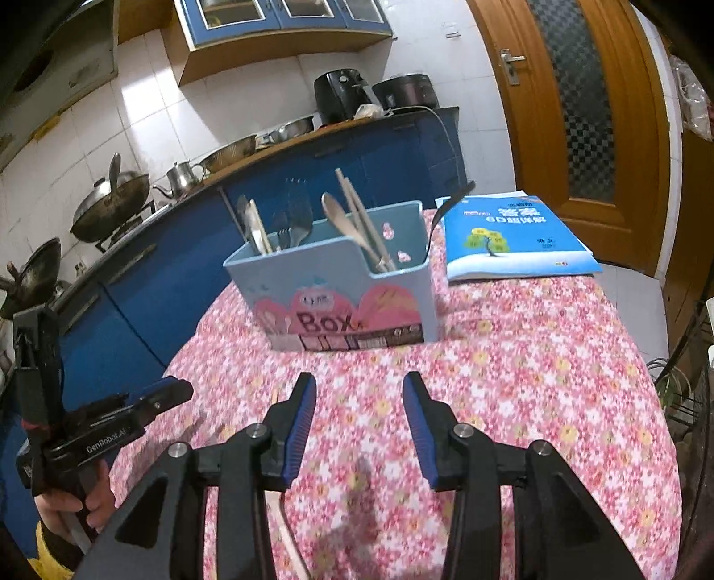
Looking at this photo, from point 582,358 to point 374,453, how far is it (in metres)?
0.18

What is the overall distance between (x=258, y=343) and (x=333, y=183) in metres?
0.64

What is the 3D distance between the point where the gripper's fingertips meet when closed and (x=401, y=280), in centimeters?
10.4

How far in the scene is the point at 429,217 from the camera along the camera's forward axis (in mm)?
456

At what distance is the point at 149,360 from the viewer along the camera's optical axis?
547 millimetres

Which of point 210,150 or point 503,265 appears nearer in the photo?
point 503,265

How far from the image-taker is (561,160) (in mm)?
830

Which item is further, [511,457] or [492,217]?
[492,217]

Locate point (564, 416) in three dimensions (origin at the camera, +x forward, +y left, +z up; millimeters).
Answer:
(137, -141, -72)

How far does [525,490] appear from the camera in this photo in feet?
0.19

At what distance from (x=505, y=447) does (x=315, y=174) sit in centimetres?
82.7

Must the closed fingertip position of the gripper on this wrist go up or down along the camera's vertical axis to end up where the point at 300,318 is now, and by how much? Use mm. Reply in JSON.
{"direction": "up", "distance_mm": 29}

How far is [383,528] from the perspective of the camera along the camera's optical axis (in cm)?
12.8

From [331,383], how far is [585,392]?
8.30 inches

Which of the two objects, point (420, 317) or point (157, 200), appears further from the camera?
point (157, 200)

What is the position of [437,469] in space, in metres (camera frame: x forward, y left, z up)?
(0.066, -0.022, -0.045)

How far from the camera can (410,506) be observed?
135 mm

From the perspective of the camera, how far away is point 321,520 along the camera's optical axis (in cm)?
14.0

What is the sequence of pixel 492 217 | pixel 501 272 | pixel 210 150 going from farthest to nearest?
pixel 210 150
pixel 492 217
pixel 501 272

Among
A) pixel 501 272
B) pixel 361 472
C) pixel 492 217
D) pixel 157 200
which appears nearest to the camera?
pixel 361 472

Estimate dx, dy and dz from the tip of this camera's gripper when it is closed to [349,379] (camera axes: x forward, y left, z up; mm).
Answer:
(103, 8, -24)

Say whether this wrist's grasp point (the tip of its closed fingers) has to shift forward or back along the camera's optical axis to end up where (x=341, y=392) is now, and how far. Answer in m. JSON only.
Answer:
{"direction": "forward", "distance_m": 0.094}

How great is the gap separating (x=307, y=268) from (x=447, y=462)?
17.9cm

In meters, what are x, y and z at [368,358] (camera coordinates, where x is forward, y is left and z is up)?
(0.244, -0.009, -0.044)

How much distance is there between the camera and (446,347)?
225mm

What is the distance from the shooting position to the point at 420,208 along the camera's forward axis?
0.21 meters

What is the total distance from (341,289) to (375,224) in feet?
0.24
